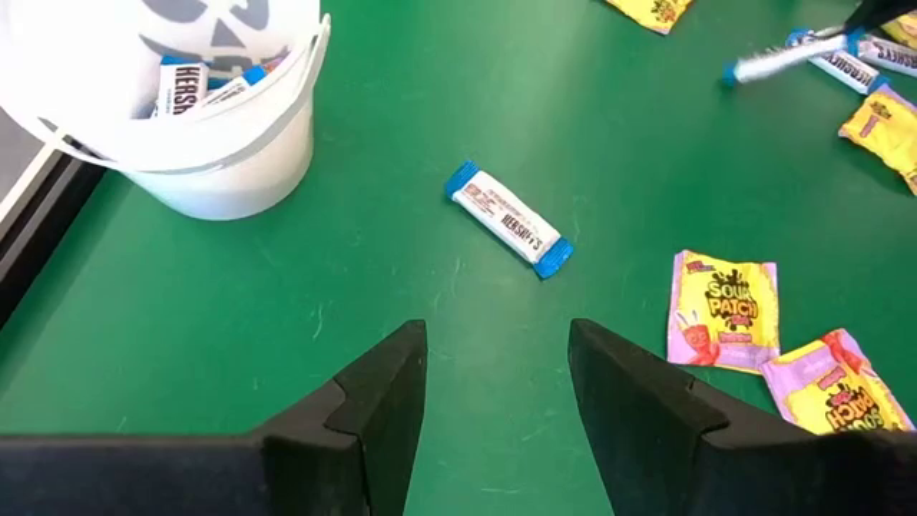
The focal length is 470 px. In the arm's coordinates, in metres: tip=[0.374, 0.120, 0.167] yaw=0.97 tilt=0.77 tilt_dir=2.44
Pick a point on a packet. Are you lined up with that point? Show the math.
Packet: pixel (833, 394)
Going straight down, the gripper lands at: (451, 416)
Gap right in the image ~ 0.246 m
Gap up in the image ~ 0.015 m
Image right, in the arm's axes = (cos(yaw), sin(yaw)) = (cos(0.97), sin(0.97)) = (0.565, 0.825)
Image up, in the arm's axes = (-sin(yaw), cos(yaw)) = (-0.825, 0.565)
Move = gap right * image right + gap up * image up = 0.246 * (0.565, 0.825) + 0.015 * (-0.825, 0.565) = (0.127, 0.211) m
Goal = tip + move = (0.374, 0.120) + (0.127, 0.211) = (0.501, 0.331) m
Distance to move = sqrt(0.127**2 + 0.211**2) = 0.246 m
Lined up (within 0.02 m)? 0.246 >= 0.02, so no
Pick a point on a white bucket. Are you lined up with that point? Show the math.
White bucket: pixel (218, 158)
Going straight down, the gripper lands at: (451, 416)
Gap right in the image ~ -0.115 m
Gap up in the image ~ 0.102 m
Image right, in the arm's axes = (cos(yaw), sin(yaw)) = (cos(0.97), sin(0.97)) = (0.565, 0.825)
Image up, in the arm's axes = (-sin(yaw), cos(yaw)) = (-0.825, 0.565)
Move = gap right * image right + gap up * image up = -0.115 * (0.565, 0.825) + 0.102 * (-0.825, 0.565) = (-0.149, -0.037) m
Goal = tip + move = (0.374, 0.120) + (-0.149, -0.037) = (0.225, 0.083) m
Distance to move = sqrt((-0.149)**2 + (-0.037)**2) = 0.154 m
Lined up (within 0.02 m)? 0.154 >= 0.02, so no
